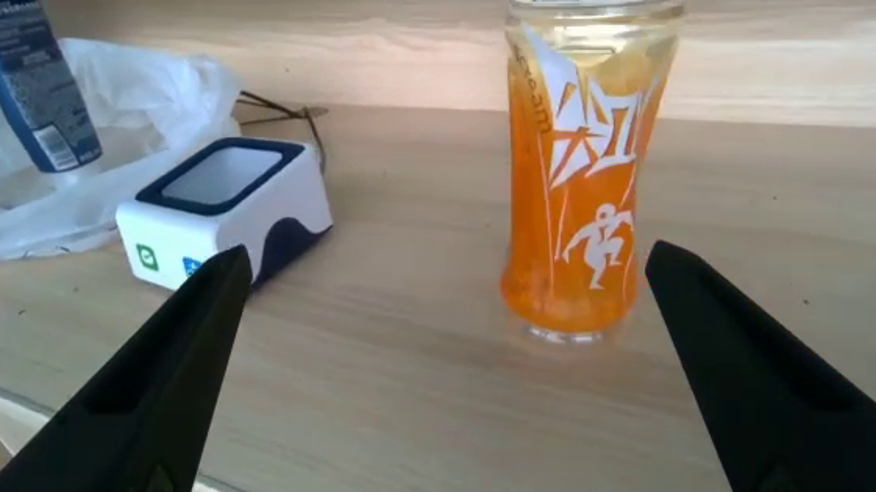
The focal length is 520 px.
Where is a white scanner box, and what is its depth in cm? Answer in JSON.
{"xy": [224, 213], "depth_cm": 30.0}
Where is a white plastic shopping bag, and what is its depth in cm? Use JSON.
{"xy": [13, 171], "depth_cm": 53.0}
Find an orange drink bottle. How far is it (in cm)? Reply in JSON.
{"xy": [591, 171], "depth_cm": 20.3}
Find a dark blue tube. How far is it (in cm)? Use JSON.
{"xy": [30, 78], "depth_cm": 45.2}
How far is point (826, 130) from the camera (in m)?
0.45
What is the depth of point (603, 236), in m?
0.22
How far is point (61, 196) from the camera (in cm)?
40.3
